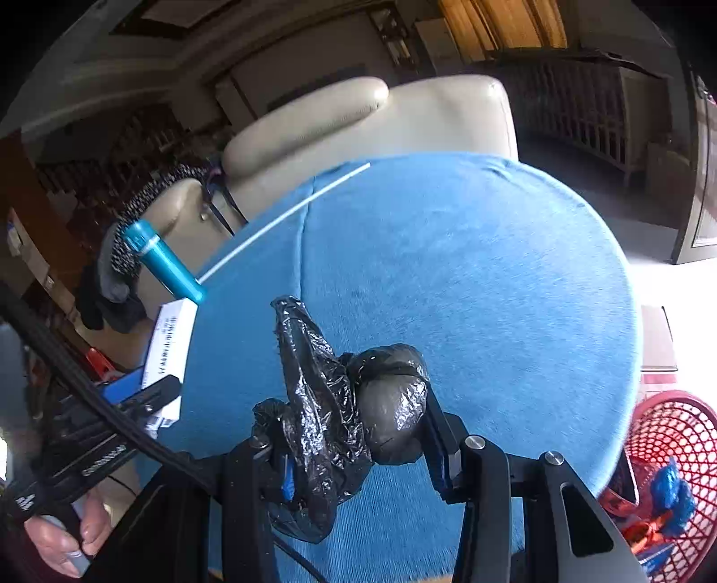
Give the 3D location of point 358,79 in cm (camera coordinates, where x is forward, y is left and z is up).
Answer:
(55.7, 1.4, 66.1)

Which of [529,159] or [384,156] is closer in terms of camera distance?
[384,156]

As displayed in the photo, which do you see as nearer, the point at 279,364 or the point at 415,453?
the point at 415,453

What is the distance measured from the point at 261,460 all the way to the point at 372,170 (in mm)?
680

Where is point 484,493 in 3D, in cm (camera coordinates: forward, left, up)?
(5.3, -3.0, -4.4)

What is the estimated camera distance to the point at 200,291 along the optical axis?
1.678 ft

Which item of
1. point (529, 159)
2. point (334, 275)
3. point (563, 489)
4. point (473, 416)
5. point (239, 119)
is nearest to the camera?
point (563, 489)

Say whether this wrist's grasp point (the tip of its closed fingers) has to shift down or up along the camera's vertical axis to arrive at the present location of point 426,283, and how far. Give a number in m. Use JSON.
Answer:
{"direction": "up", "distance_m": 0.072}

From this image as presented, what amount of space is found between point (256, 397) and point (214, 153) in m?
3.658

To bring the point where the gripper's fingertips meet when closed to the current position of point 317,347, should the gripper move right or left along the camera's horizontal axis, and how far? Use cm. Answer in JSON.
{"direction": "left", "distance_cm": 2.0}

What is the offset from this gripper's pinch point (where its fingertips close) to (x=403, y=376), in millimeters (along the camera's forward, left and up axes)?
(-22, -15, 12)

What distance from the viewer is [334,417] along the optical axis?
0.095m

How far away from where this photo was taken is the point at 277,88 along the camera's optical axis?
3085 mm

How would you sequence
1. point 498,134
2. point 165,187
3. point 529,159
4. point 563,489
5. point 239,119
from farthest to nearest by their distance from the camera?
point 239,119 > point 529,159 > point 165,187 > point 498,134 > point 563,489

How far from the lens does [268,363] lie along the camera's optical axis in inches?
11.96

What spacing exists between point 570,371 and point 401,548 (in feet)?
0.593

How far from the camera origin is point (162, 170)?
254.4 centimetres

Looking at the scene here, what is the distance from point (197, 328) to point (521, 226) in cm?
53.8

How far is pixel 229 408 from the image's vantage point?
28.0 centimetres

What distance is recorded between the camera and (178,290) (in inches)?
18.60

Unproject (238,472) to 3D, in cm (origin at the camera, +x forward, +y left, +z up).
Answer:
(6.2, 3.5, -4.3)

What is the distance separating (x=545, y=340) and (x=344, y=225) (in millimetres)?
365

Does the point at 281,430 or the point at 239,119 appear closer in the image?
the point at 281,430

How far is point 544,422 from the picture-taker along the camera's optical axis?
0.156 m

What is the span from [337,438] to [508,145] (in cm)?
92.3

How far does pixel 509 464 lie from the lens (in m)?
0.068

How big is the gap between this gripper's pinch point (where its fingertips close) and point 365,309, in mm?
177
